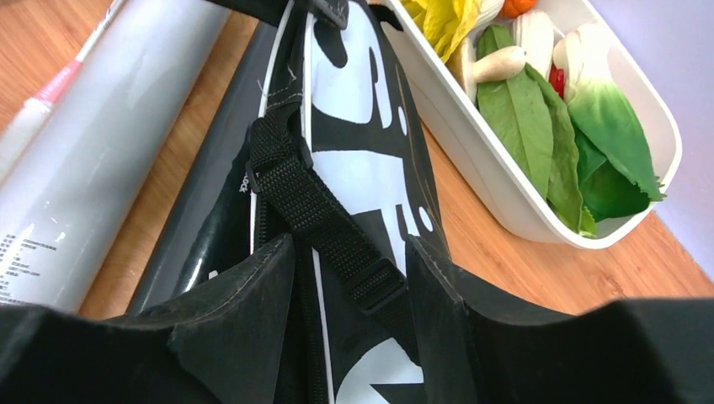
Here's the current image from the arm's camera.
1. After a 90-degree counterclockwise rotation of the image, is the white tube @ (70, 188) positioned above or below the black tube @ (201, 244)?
Below.
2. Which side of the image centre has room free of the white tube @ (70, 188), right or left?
Right.
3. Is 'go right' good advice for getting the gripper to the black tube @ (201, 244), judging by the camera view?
No.
